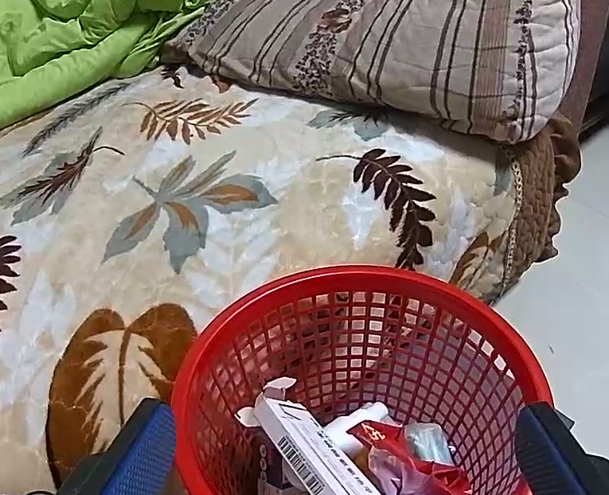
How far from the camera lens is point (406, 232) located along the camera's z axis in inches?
15.92

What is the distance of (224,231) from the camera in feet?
1.255

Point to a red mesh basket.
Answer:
(354,326)

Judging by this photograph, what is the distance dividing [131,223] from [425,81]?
0.316m

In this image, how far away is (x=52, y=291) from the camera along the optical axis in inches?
12.92

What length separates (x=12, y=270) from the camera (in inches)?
13.84

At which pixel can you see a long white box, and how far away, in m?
(334, 481), 0.234 m

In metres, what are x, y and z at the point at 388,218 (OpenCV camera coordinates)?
(0.069, -0.024, 0.404)

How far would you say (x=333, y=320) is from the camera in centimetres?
34.4

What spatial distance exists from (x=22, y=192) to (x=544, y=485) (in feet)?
1.720

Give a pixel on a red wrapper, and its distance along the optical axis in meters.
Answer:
(434,466), 0.262 meters

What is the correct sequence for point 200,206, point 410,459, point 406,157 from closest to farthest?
point 410,459 → point 200,206 → point 406,157

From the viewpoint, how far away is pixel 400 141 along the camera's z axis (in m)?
0.488

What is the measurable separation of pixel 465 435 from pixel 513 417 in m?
0.068

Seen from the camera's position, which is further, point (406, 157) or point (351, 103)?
point (351, 103)

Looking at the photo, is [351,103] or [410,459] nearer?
[410,459]

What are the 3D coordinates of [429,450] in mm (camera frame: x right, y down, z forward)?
(81, 133, 295)

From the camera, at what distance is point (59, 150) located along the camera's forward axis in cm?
53.5

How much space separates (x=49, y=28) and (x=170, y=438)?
2.594ft

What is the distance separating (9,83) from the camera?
24.53 inches
